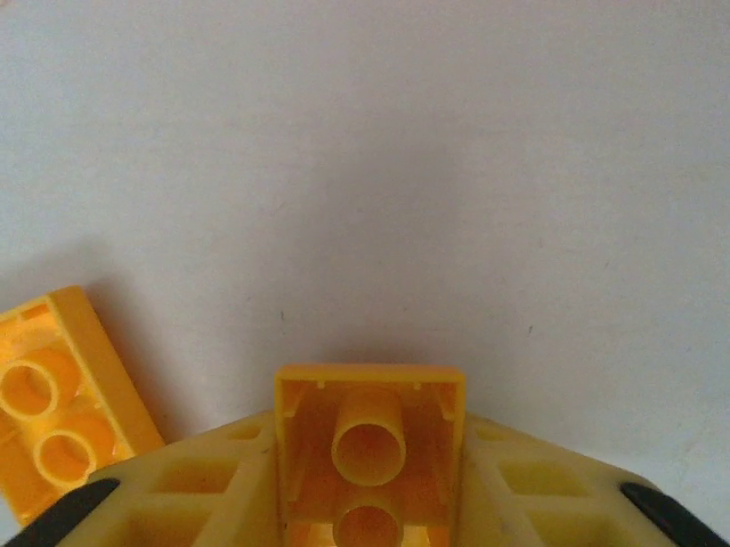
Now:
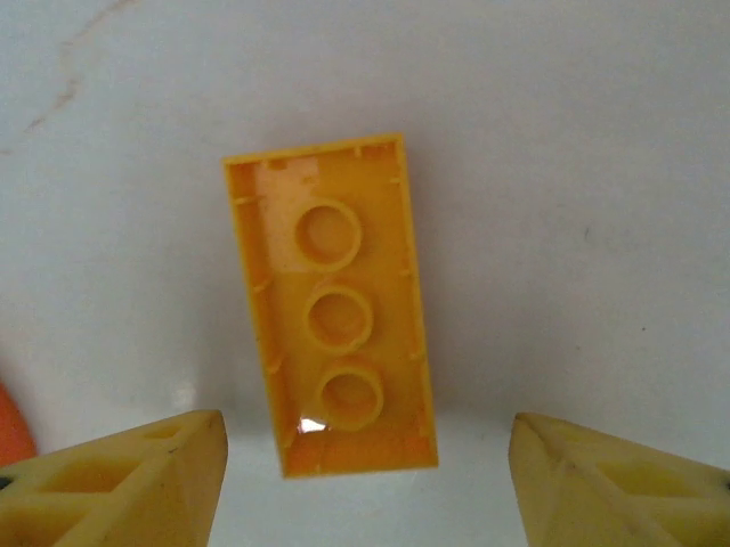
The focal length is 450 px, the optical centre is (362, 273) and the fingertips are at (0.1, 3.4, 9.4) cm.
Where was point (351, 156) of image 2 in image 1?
[16, 322]
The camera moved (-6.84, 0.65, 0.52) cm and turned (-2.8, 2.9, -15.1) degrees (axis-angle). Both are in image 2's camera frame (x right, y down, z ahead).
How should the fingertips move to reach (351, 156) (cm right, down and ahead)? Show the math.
Match in image 1: (16, 322)
Lens distortion: small
Corrected for the turn = (16, 322) rotated by (2.8, -2.9, 15.1) degrees = (-20, 203)
Shift in x = -20 - 351 = -371 px
Pixels from centre = -20 - 362 = -382 px
Depth = (focal length × move right - pixels from centre × move ahead) / shift = (450 × (-6.84) - (-382) × 0.52) / (-371) = (-3078 - (-198.64)) / (-371) = -2879.36 / (-371) = 7.8 cm
Right of the camera = (x - centre x) × depth / focal length = (351 - 362) × 7.8 / 450 = -0.2 cm
Down from the camera = (y - centre y) × depth / focal length = (156 - 273) × 7.8 / 450 = -2.0 cm
From the fingertips = (right, down, depth) - fingertips = (-0.2, -2.0, 7.8) - (0.1, 3.4, 9.4) = (-0.3, -5.4, -1.6) cm
Between the fingers? no
